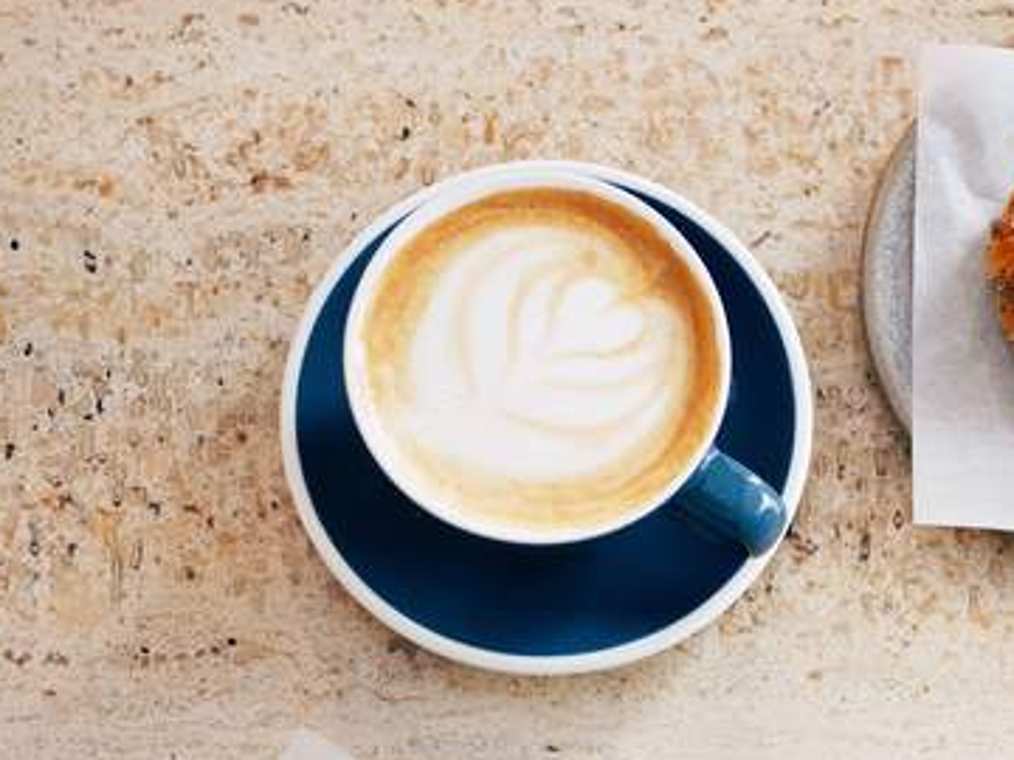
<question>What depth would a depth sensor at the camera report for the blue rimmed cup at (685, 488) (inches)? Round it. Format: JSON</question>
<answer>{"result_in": 29}</answer>
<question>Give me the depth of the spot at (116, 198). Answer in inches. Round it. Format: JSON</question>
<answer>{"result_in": 31}</answer>
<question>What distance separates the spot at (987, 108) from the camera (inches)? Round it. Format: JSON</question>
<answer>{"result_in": 31}</answer>
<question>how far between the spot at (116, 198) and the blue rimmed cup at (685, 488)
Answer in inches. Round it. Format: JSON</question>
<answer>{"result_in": 8}</answer>
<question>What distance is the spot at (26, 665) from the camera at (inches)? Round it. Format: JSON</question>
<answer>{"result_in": 31}</answer>
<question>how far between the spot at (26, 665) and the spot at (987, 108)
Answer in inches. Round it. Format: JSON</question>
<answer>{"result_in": 12}</answer>
